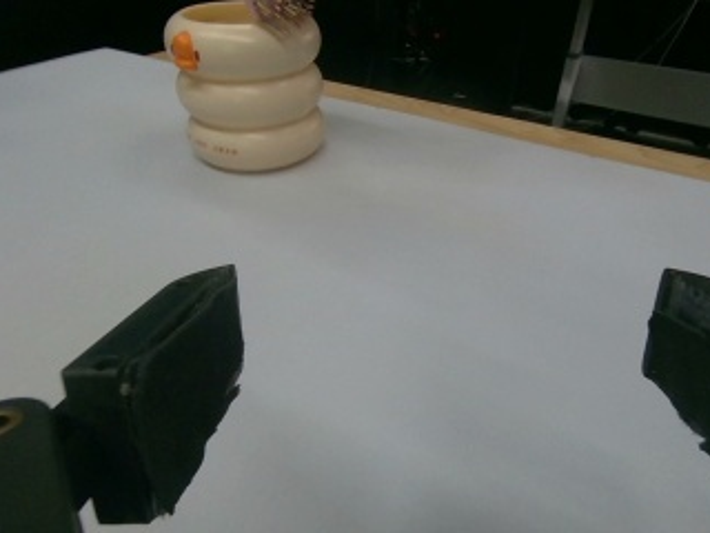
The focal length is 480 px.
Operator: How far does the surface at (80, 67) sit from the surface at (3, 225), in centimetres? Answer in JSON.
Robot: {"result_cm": 34.3}
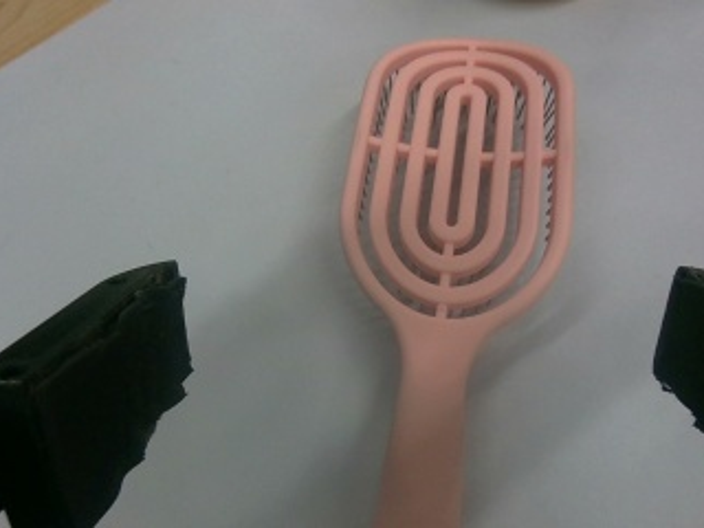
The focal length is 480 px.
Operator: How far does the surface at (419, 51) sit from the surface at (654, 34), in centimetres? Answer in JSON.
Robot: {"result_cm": 10.9}
